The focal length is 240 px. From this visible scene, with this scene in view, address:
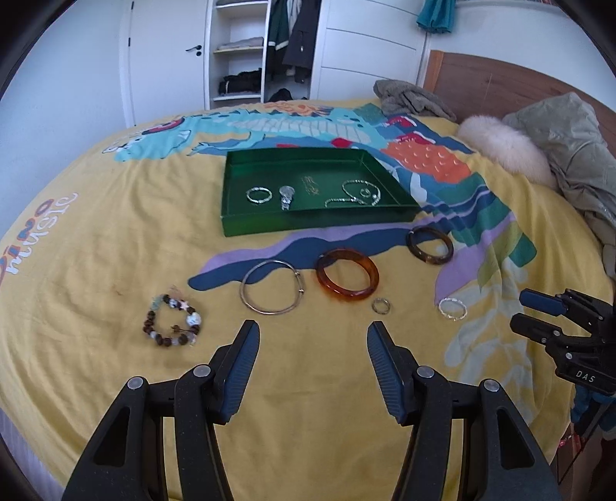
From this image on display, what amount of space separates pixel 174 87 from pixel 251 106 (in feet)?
4.701

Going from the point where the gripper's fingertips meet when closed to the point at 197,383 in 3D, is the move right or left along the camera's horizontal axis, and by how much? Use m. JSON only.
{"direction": "left", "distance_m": 0.039}

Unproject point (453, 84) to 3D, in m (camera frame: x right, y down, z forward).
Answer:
(0.745, -0.944, 0.830)

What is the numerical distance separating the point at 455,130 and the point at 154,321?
0.948 metres

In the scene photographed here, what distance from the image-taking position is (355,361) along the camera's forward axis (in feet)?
0.683

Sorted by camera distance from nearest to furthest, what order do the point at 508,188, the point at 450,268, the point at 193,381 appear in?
1. the point at 193,381
2. the point at 450,268
3. the point at 508,188

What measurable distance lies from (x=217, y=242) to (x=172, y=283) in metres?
0.080

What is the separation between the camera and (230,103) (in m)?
1.385

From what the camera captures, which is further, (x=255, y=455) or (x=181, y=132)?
(x=181, y=132)

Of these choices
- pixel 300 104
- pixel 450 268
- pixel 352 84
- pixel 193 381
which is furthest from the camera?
pixel 352 84

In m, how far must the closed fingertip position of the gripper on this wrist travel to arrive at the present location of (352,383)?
0.104

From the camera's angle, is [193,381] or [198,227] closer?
[193,381]

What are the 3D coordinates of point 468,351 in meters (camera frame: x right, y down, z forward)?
(0.173, 0.100, 0.210)

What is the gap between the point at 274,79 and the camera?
135.1 cm

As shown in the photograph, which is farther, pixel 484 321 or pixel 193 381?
pixel 484 321

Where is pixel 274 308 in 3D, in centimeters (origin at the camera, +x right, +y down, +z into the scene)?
(-4.0, 4.8, 24.1)

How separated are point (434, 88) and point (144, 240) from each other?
1.562 meters

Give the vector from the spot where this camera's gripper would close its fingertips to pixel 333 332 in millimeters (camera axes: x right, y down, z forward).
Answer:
(21, 35, 98)

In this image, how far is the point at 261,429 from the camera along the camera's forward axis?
6.30 inches

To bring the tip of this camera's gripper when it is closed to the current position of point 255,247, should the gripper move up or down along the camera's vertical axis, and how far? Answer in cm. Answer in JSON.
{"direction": "up", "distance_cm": 5.3}

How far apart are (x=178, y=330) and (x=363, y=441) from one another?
0.205 m

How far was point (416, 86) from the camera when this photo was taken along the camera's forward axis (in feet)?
2.256

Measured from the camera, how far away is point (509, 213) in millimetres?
313

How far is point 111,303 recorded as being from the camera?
0.206m

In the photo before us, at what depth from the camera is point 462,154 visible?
1.498 ft

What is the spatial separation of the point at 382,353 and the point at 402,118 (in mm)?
881

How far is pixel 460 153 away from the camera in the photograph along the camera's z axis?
18.19 inches
